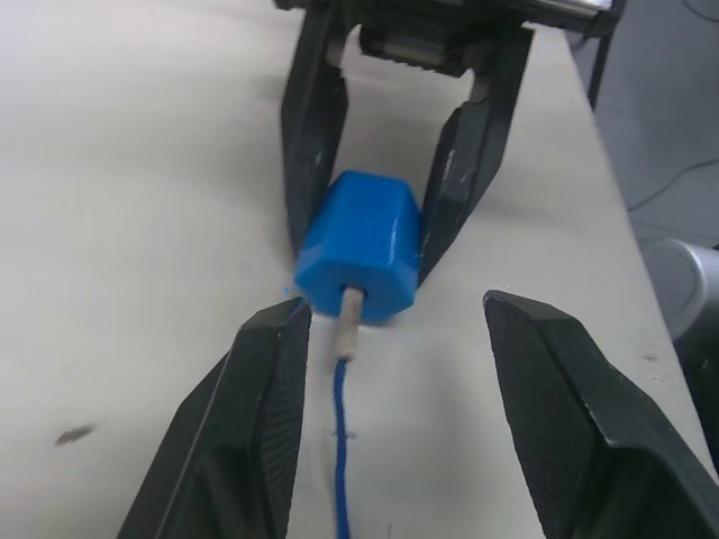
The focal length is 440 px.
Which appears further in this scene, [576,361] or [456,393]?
[456,393]

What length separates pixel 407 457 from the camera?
0.353 ft

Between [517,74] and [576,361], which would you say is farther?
[517,74]

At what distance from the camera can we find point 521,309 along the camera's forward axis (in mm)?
81

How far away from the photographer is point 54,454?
0.328ft

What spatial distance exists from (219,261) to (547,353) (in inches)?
3.79

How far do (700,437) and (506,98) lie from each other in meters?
0.111

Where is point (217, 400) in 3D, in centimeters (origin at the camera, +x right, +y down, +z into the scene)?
(-2.0, 1.9, 6.3)

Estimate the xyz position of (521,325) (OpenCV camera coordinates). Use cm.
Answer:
(2.9, 1.0, 7.8)

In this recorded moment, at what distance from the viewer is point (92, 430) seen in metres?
0.104

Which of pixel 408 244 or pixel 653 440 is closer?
pixel 653 440

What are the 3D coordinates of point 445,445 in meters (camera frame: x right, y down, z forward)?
(0.021, 0.044, 0.110)

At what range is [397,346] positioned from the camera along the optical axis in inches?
4.90

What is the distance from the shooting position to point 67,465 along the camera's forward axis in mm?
99

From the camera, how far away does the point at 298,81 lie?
0.388ft

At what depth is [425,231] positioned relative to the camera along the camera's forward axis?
4.73 inches

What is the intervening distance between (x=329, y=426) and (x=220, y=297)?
0.047m

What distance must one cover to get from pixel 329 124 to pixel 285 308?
6.1 cm

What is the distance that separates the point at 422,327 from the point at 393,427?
3.0cm

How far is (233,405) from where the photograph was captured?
0.202ft
